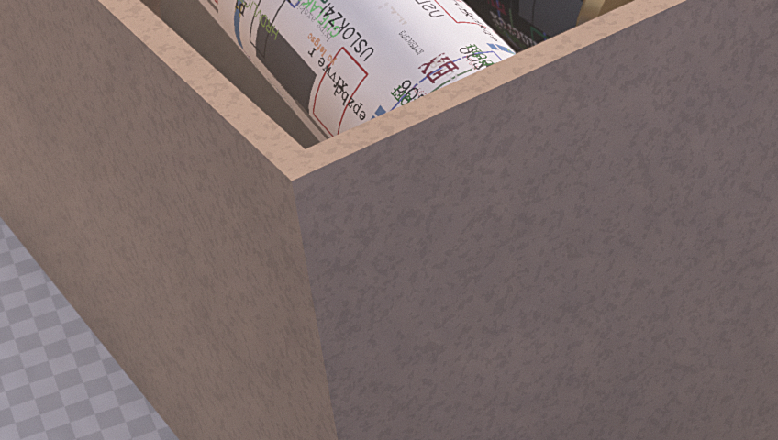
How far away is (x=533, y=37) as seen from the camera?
2.147ft

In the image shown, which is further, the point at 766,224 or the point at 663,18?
the point at 766,224

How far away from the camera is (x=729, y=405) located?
1.649 feet

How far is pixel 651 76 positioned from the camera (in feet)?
1.378

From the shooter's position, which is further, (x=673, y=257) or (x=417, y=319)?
(x=673, y=257)

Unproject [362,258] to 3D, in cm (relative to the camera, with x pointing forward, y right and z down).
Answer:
(39.8, -0.6, 0.9)

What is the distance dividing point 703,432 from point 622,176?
0.338ft

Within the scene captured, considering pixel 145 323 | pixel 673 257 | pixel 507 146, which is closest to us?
pixel 507 146

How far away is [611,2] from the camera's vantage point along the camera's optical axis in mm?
625

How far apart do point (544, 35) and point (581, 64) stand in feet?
0.798

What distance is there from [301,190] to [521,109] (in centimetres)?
5.6

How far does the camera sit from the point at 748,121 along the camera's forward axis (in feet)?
1.466

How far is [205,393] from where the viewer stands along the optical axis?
51.2 centimetres

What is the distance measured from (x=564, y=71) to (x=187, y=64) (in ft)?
0.281

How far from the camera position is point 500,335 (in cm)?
43.6

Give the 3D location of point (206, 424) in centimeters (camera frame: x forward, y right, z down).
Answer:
(52.6, -5.2, 5.9)

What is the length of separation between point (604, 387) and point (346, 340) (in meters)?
0.089

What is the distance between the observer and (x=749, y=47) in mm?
434

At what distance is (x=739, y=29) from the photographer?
42.9 centimetres

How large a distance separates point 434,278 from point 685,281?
0.083 meters

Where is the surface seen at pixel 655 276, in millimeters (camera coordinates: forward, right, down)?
(457, 67, 14)

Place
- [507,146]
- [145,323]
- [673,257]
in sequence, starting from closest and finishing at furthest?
[507,146] → [673,257] → [145,323]

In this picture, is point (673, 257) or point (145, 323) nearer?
point (673, 257)
